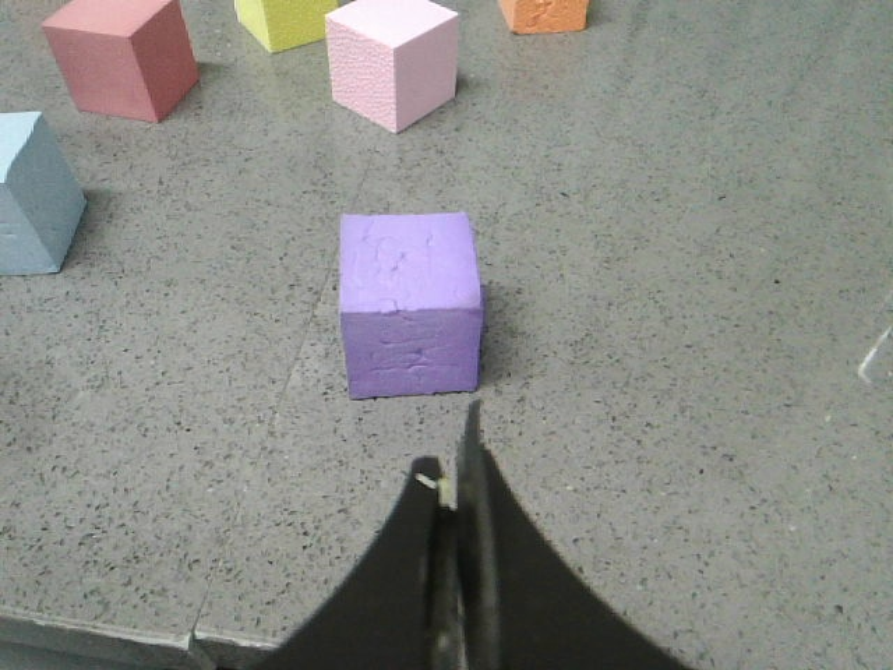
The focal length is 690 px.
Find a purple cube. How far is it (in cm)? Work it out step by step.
Position in the image: (410, 282)
Edges: (405, 215), (417, 393)
Apparent span = √((417 - 405)² + (393 - 215)²) = 178 px
Actual span ≈ 8.0 cm
Depth = focal length × actual span / apparent span = 690 × 8.0 / 178 = 31.0 cm
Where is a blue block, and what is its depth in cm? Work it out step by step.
Position in the image: (42, 196)
Edges: (42, 115), (42, 272)
Apparent span = 272 - 115 = 157 px
Actual span ≈ 8.2 cm
Depth = focal length × actual span / apparent span = 690 × 8.2 / 157 = 36.0 cm
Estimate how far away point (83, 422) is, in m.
0.304
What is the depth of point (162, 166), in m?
0.428
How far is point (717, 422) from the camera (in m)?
0.309
